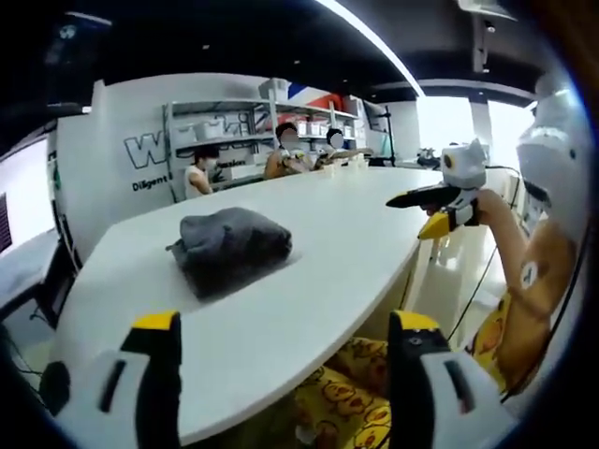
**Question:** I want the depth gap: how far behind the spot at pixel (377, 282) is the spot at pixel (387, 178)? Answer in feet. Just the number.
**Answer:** 3.0

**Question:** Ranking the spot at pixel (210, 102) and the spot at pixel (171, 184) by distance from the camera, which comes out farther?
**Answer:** spot at pixel (171, 184)

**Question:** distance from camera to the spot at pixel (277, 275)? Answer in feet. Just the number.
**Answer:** 1.0

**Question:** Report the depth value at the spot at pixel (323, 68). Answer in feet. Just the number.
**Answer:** 11.4

